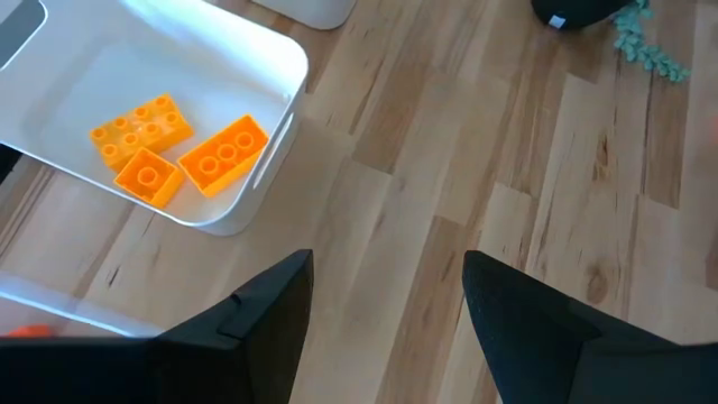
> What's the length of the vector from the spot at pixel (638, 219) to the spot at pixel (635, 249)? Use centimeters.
About 2.9 cm.
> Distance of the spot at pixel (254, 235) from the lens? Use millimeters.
About 280 mm.
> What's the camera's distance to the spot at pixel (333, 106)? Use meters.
About 0.318 m.
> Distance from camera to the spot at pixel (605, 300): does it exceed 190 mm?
Yes.
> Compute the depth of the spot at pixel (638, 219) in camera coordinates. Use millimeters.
About 325 mm.
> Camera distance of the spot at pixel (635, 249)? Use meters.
About 0.316 m.
